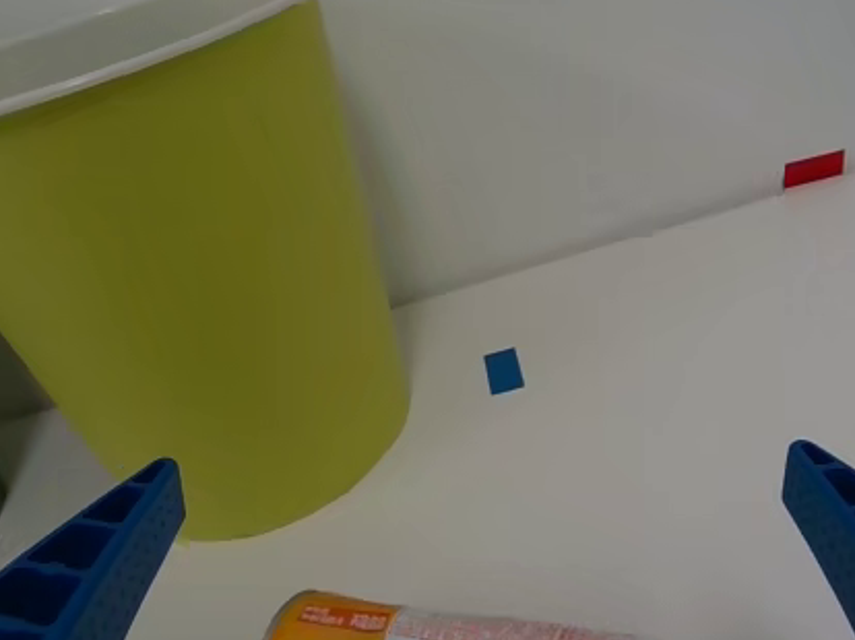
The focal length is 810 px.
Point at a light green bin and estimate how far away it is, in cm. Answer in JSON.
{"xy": [188, 279], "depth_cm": 31.7}
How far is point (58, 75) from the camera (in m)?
0.43
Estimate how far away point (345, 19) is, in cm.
46.2
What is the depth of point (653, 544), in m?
0.33
